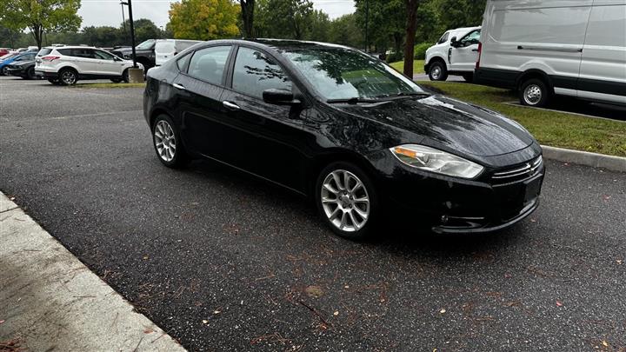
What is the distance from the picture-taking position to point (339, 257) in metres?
3.44

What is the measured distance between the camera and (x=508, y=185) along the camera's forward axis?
10.8ft

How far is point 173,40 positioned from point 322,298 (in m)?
21.6

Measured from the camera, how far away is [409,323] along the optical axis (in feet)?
8.75

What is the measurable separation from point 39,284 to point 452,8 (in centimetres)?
4916

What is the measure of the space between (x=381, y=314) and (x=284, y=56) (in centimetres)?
258

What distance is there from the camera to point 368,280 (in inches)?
123

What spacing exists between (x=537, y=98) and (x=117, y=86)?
13.7 metres

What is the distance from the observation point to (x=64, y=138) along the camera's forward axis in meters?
7.30

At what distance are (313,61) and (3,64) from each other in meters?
31.6

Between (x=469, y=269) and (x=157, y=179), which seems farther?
(x=157, y=179)

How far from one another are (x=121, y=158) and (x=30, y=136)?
250cm

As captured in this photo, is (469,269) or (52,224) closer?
(469,269)

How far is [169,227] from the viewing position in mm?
3953

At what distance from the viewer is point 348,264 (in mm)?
3338

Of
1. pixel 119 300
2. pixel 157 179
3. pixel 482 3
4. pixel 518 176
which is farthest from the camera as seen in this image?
pixel 482 3

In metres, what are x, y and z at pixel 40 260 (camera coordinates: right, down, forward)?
(-1.98, 0.61, 3.32)

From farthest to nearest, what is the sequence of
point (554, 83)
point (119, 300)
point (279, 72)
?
point (554, 83) > point (279, 72) > point (119, 300)

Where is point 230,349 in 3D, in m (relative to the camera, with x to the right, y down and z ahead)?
(-0.44, 0.93, 2.44)

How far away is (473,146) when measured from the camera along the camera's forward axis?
11.0 ft

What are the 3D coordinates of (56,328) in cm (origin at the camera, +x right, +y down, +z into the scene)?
(-144, 86, 257)

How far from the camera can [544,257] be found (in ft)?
11.4

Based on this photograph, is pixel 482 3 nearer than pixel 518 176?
No
